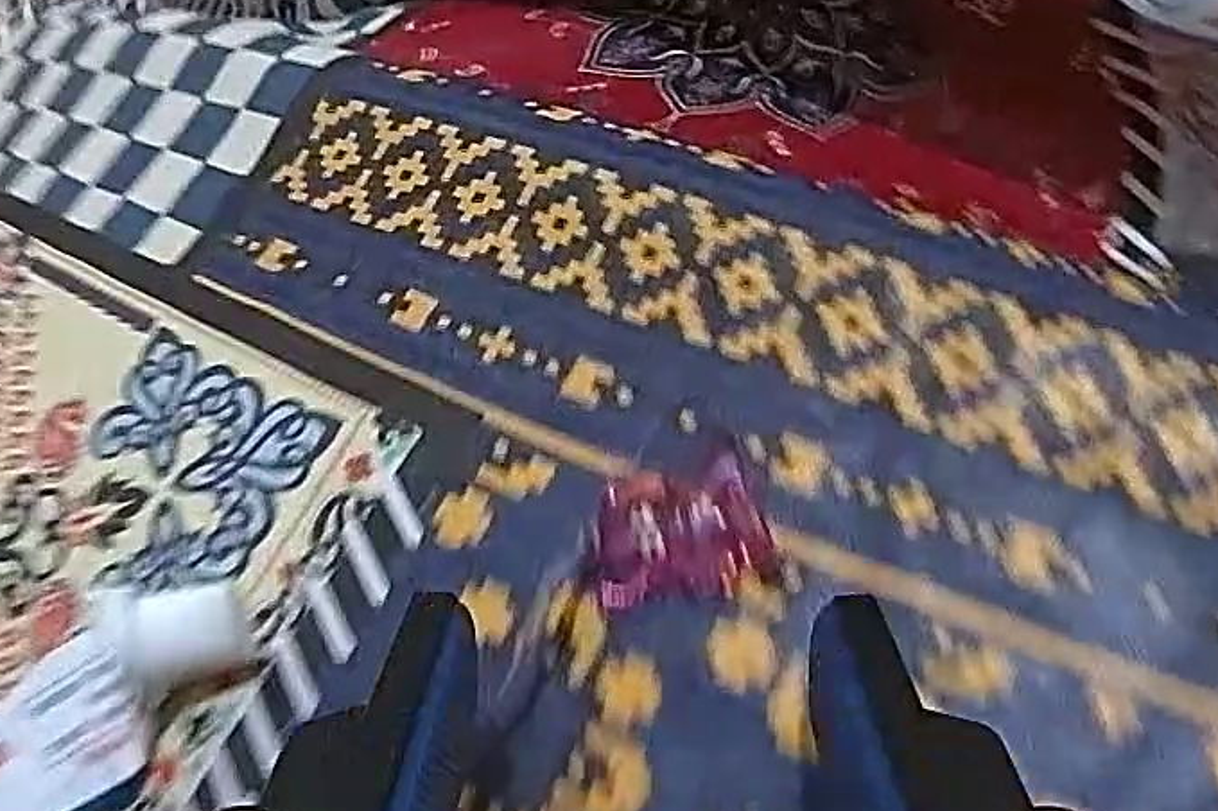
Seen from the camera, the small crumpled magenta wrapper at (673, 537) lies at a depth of 16 centimetres.
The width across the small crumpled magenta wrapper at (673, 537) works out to 3 centimetres.
